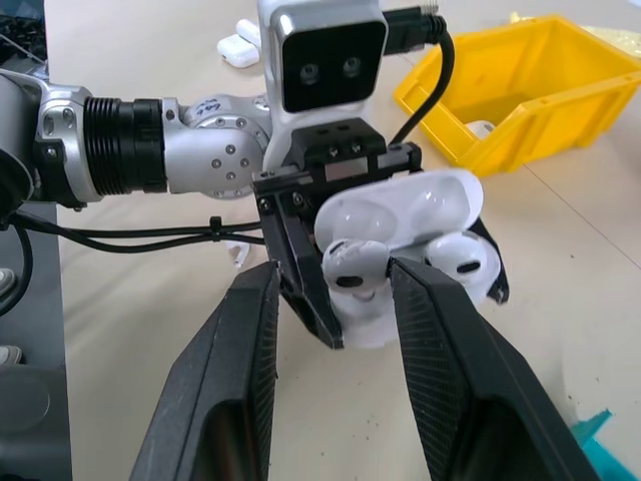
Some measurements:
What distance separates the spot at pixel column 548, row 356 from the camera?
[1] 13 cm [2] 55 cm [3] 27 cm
[3] 27 cm
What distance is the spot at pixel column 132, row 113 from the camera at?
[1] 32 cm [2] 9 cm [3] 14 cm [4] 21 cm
[4] 21 cm
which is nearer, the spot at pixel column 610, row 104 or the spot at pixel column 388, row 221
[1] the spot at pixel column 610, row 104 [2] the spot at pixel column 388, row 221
[2] the spot at pixel column 388, row 221
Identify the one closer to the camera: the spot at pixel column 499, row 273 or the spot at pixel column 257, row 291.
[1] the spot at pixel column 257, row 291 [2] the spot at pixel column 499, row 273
[1] the spot at pixel column 257, row 291
